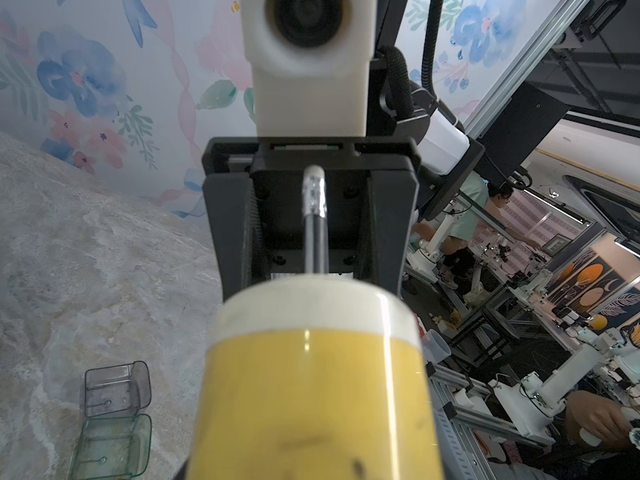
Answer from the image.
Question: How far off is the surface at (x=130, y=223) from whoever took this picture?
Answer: 541 millimeters.

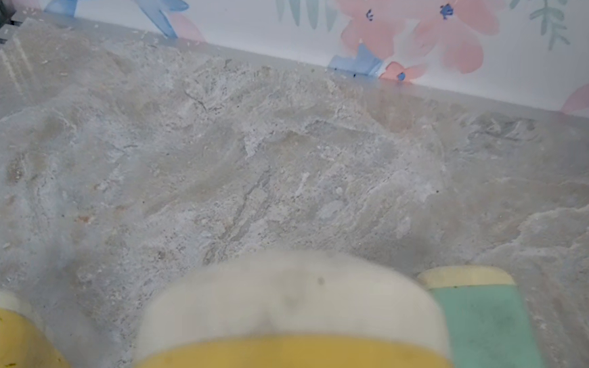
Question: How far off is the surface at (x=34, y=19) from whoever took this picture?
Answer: 458 millimeters.

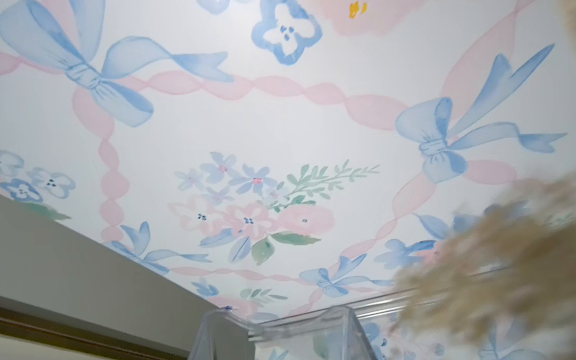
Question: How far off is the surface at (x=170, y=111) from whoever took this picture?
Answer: 406 millimeters.

